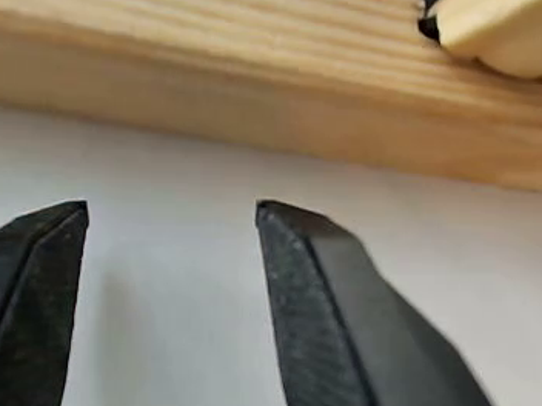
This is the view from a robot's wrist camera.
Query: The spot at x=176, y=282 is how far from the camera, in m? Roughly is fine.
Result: Looks like 0.10 m.
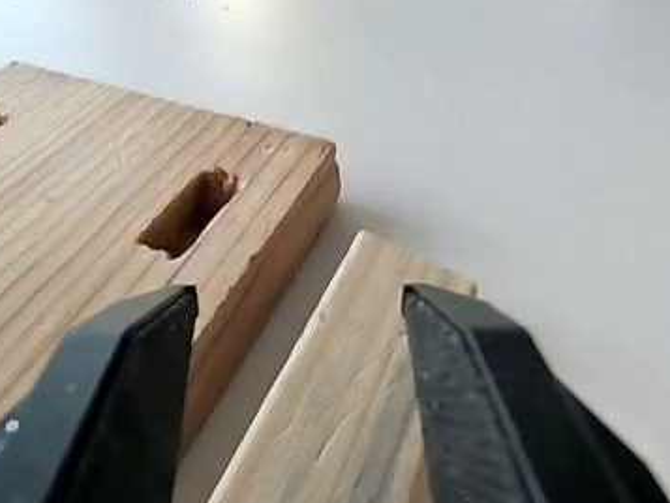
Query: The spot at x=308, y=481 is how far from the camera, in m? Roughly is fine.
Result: Looks like 0.10 m.
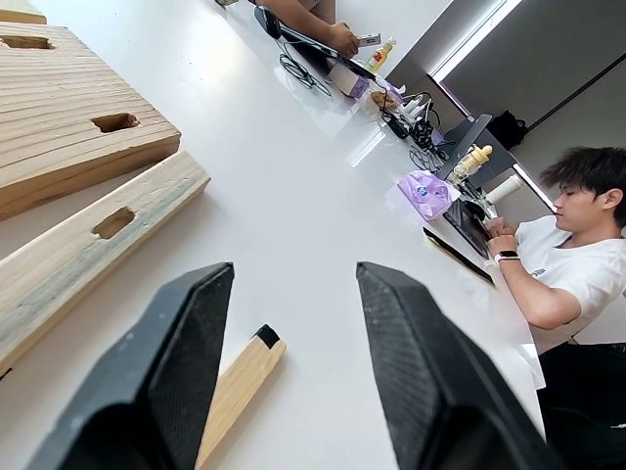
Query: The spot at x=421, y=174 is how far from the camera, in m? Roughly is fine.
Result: Looks like 0.68 m.
